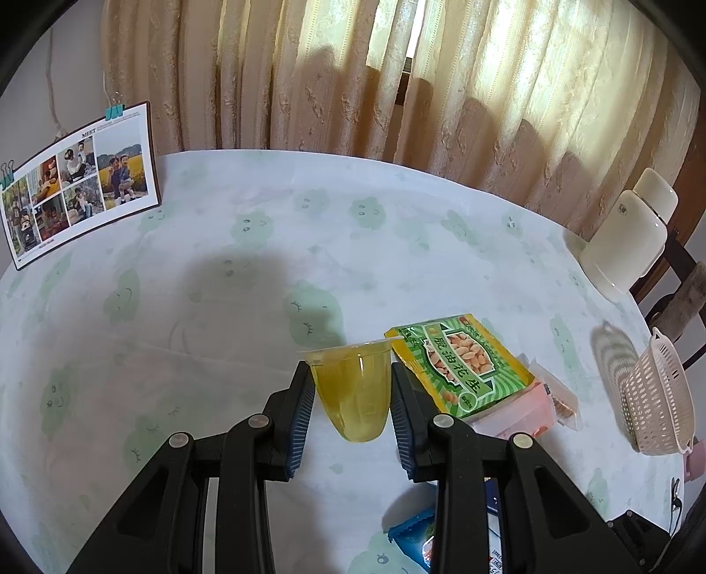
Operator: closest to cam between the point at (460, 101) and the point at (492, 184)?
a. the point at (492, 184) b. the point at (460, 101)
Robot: b. the point at (460, 101)
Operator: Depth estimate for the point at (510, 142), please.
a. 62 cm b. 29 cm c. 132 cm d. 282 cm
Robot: a. 62 cm
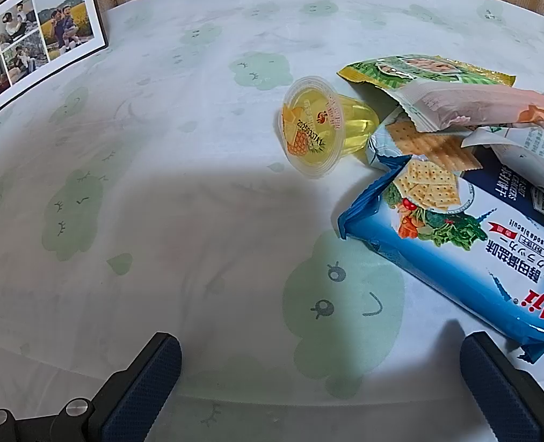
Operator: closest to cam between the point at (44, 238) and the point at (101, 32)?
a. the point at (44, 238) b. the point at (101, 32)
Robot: a. the point at (44, 238)
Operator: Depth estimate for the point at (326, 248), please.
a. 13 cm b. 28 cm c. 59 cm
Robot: a. 13 cm
